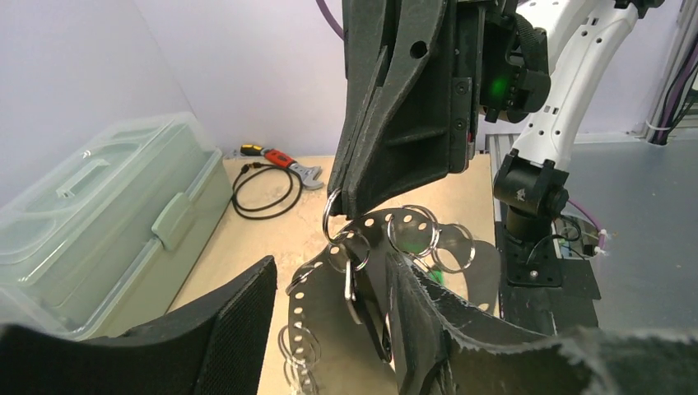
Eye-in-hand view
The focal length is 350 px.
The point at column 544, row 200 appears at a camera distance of 45 centimetres.
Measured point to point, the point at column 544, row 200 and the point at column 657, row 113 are 39 centimetres apart.
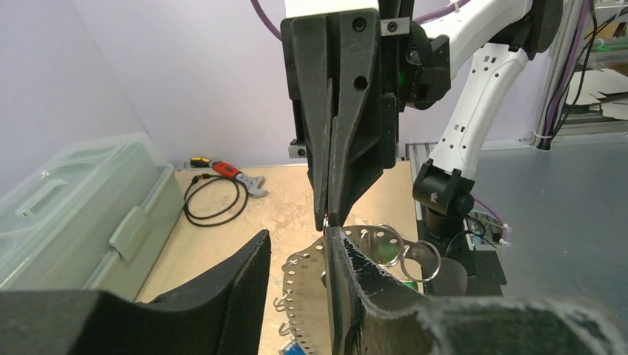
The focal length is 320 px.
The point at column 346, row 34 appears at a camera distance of 18 centimetres.
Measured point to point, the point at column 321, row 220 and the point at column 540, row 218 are 58 centimetres apart.
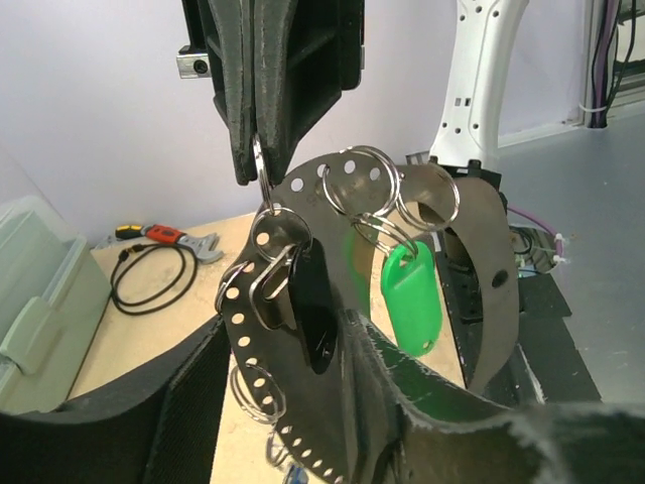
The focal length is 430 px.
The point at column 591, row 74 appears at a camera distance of 67 centimetres.
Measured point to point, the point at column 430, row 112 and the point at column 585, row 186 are 27 centimetres apart.
